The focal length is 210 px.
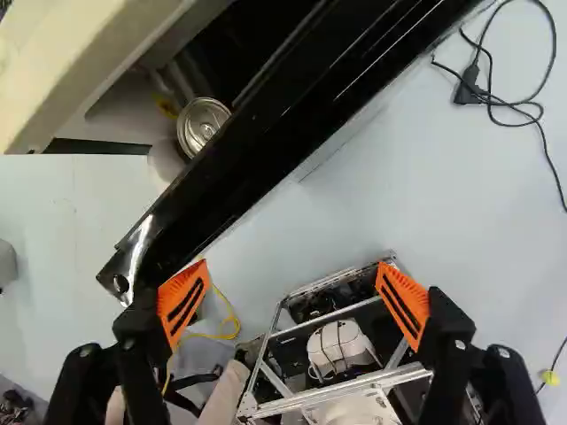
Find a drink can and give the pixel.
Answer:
(203, 123)

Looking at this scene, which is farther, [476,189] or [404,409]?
[476,189]

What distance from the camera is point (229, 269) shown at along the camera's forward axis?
1.054m

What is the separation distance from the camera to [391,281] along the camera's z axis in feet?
0.509

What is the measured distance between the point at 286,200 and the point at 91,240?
1103 millimetres

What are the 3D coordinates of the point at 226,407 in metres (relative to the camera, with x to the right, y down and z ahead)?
(-0.269, 0.770, 0.862)

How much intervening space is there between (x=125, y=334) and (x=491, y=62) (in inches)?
44.88

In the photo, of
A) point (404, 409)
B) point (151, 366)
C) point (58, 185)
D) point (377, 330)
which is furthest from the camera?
point (58, 185)

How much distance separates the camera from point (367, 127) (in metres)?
0.805

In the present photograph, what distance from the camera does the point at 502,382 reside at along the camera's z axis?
0.286 feet

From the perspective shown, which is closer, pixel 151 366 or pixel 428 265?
pixel 151 366

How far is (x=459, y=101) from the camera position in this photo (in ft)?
2.383

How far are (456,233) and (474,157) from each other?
30.0 cm

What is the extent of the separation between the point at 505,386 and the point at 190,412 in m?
1.908

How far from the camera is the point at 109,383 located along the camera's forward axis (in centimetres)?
10.7

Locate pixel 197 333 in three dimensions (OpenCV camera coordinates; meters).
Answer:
(-0.542, 0.642, 1.211)

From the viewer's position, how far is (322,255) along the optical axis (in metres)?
0.963

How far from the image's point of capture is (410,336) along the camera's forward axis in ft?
0.424
